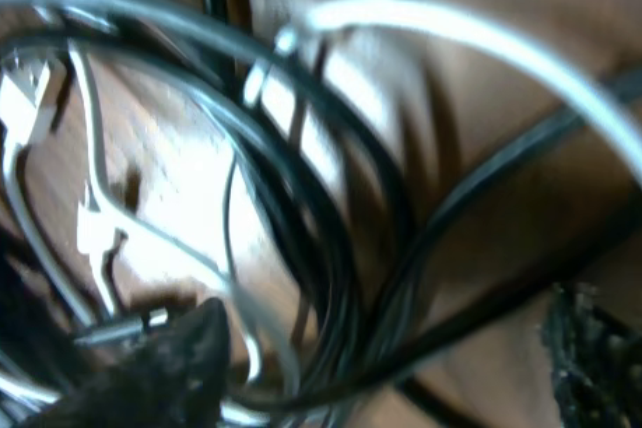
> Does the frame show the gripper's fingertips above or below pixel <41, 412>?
above
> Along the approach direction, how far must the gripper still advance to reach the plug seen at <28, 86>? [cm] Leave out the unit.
4.0
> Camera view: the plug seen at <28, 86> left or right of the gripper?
left
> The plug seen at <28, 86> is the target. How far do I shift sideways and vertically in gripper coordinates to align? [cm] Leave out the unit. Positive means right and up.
[-8.9, 4.4]
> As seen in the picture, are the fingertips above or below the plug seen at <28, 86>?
below
